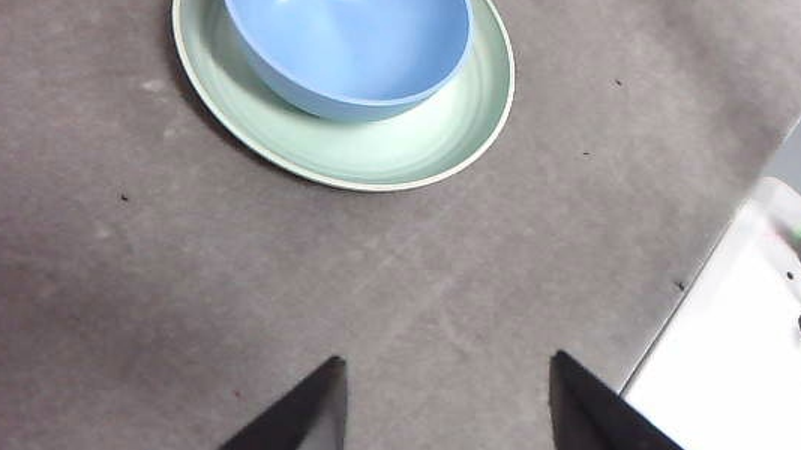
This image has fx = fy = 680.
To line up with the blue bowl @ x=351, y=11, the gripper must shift left.
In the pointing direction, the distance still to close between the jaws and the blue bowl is 35 cm.
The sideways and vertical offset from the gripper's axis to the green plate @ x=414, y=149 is 2 cm left and 4 cm down.
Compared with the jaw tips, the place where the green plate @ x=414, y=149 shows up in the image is higher.
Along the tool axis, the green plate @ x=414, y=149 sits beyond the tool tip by 29 cm.
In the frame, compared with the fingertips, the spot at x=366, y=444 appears lower.
